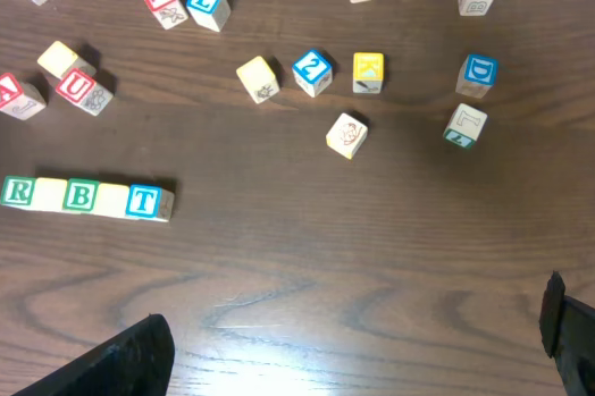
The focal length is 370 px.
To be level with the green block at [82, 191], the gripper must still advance 0.248 meters.
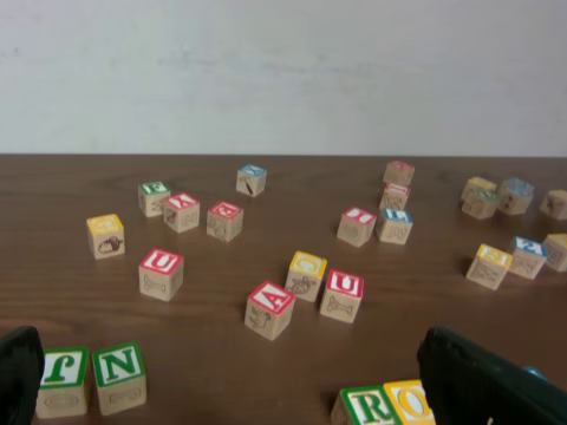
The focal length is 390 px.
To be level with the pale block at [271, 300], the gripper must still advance 0.174 meters.
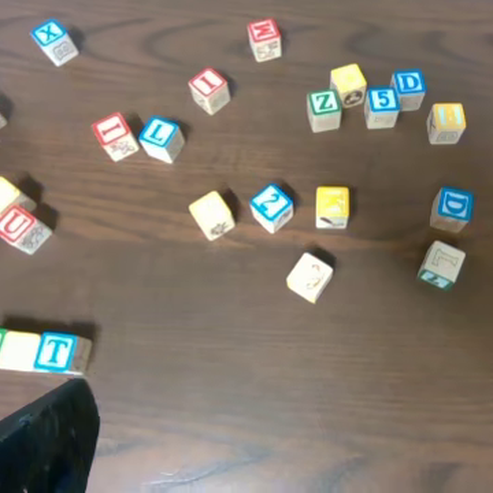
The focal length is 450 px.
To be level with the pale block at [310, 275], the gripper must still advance 0.273 meters.
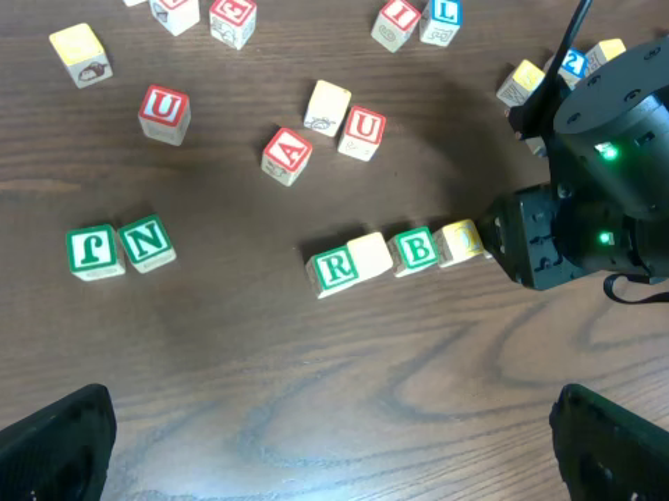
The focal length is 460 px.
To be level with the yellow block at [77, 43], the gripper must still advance 0.305 meters.
